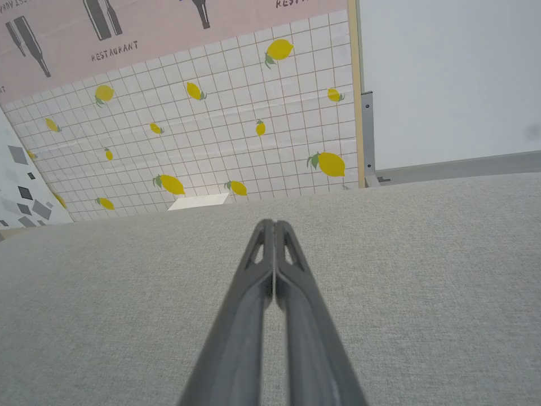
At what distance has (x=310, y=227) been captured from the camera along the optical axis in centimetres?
34.2

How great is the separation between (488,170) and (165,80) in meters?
1.133

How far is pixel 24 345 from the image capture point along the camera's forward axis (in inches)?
10.38

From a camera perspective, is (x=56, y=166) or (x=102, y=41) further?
(x=56, y=166)

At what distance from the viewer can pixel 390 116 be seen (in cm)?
96.5

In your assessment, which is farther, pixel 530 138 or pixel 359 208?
pixel 530 138

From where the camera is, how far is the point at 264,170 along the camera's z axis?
37.19 inches

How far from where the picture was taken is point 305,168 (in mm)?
918

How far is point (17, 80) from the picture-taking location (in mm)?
916

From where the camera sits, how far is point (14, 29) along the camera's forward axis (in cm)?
82.6

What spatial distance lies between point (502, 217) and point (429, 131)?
2.571 ft

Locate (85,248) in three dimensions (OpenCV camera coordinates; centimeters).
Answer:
(-28.2, 6.9, 41.6)

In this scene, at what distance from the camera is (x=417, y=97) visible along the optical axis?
3.017 ft

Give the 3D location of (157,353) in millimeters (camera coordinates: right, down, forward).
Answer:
(-94, 125, 228)

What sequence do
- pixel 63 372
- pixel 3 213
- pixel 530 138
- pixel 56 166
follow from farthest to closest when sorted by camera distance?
pixel 3 213
pixel 56 166
pixel 530 138
pixel 63 372

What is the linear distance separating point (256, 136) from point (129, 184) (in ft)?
1.814

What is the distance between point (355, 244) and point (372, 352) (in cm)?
12.1

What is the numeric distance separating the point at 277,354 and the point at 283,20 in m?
0.784

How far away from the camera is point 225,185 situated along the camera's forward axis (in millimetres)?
1003

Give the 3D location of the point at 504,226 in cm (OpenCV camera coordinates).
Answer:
(23.8, 2.4, 28.4)

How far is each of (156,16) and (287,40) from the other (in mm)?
374

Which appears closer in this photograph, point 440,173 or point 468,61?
point 468,61

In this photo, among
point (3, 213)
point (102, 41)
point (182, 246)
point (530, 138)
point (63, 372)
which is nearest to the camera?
point (63, 372)
